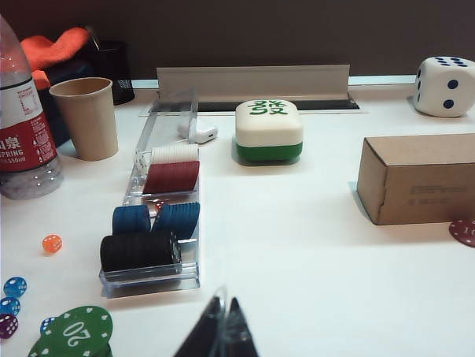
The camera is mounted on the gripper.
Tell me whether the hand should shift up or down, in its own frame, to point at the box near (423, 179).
down

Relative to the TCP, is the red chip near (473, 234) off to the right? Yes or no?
yes

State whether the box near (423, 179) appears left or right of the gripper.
right

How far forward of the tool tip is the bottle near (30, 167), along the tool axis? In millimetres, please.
270

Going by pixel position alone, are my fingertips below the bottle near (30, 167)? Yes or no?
yes

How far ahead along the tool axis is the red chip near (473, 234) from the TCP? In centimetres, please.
20.5

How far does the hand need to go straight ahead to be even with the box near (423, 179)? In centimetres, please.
22.4

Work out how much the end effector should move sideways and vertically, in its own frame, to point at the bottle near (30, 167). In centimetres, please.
left by 23.8; down by 10.6

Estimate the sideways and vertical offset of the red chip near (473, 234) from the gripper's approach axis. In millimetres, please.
right by 211; down by 140

